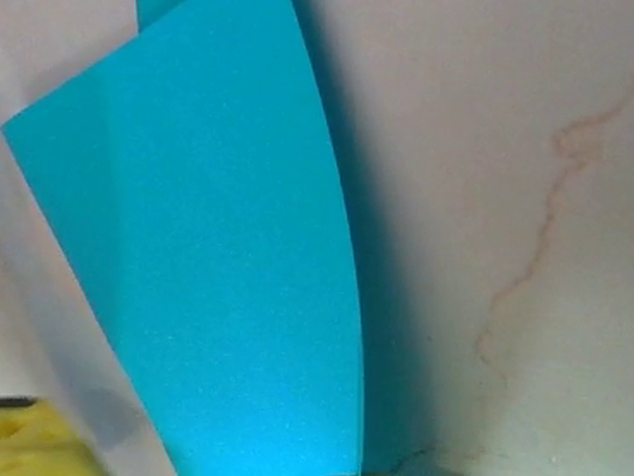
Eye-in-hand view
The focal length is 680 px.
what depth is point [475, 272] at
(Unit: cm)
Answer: 7.4
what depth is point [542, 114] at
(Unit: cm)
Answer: 6.0
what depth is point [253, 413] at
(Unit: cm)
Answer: 11.9
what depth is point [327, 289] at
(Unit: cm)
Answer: 9.0
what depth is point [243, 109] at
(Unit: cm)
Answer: 8.8
